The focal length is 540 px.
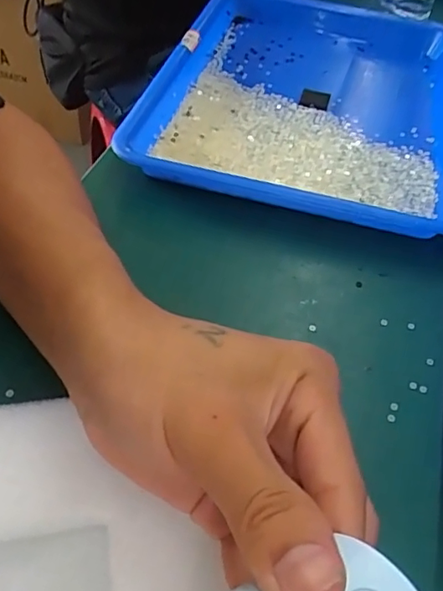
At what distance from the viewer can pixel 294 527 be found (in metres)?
0.132

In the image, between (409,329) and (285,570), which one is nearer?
(285,570)

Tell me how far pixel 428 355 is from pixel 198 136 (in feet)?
0.780

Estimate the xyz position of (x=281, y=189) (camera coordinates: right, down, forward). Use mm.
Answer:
(39, -69, 350)

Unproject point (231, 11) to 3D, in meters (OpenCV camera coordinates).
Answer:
(0.011, -0.304, 0.567)

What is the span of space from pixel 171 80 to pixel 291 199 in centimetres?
17.9

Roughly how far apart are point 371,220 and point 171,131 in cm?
17.5

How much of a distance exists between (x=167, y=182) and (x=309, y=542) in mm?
298

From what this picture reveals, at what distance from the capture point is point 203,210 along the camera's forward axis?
38.5 centimetres

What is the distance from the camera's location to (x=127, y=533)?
8.07 inches

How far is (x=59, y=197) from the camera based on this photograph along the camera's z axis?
270mm

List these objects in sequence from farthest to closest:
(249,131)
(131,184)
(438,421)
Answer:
(249,131) → (131,184) → (438,421)

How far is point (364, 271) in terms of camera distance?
1.125 ft

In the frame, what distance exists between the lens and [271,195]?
361 millimetres

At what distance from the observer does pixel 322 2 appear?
1.774 ft

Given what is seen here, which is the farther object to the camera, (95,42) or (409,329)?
(95,42)

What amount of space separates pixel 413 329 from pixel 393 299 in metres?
0.022

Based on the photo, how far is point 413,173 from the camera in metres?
0.400

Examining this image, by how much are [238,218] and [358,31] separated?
1.005ft

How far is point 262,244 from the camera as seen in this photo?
1.227 ft

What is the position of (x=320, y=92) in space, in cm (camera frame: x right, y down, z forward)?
(8.7, -17.9, 46.7)

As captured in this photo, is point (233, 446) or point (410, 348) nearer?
point (233, 446)

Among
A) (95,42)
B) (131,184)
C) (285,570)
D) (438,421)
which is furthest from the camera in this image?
(95,42)
